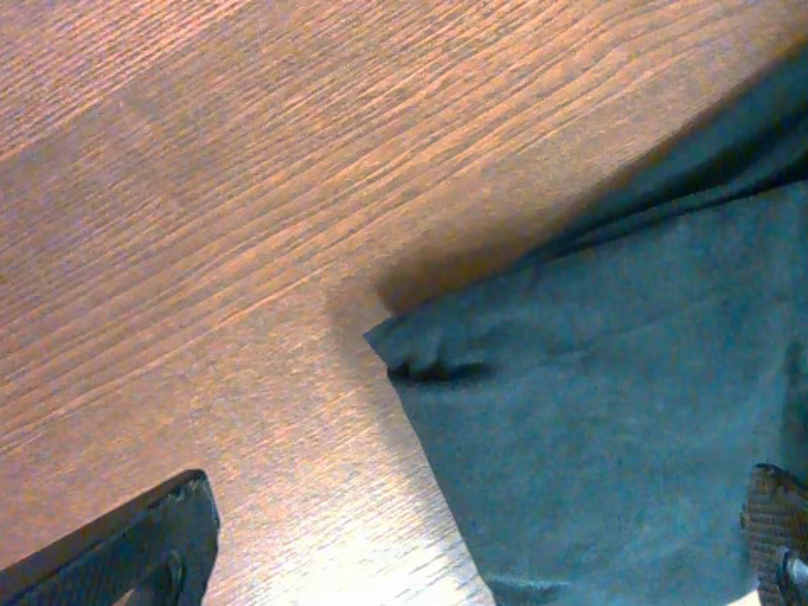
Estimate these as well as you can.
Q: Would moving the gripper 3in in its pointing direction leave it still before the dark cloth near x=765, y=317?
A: Yes.
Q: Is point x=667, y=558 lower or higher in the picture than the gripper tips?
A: Lower.
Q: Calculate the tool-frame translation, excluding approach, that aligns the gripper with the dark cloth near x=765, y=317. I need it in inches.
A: 4 right, 1 down
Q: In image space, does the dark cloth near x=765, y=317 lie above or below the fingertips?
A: Above.
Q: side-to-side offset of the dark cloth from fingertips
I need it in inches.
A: 4 right
